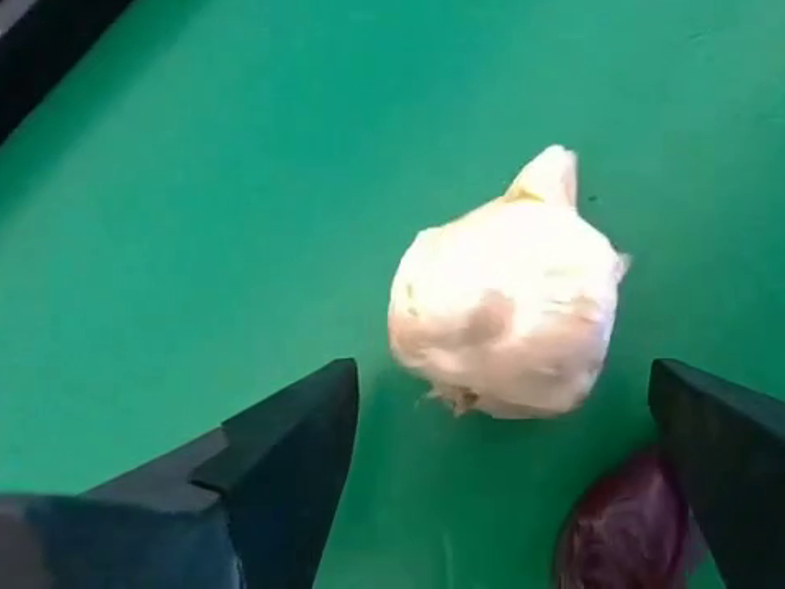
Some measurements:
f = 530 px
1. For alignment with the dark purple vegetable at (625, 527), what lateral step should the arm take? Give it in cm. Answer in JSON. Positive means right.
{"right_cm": 2.3}
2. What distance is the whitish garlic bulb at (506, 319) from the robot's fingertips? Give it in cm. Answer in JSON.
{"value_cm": 2.3}
